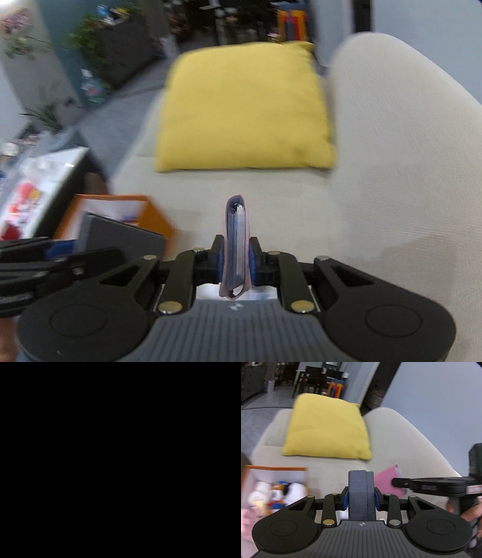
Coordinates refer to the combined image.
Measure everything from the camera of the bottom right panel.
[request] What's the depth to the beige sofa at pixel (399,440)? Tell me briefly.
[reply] Estimated at 51.0 centimeters.
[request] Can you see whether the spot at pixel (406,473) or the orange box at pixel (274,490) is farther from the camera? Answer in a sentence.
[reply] The spot at pixel (406,473) is deeper.
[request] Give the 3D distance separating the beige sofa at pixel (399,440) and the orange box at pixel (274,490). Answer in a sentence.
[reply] The distance is about 54.6 centimeters.
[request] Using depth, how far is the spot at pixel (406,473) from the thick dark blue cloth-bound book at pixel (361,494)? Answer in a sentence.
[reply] I'd say 35.8 centimeters.
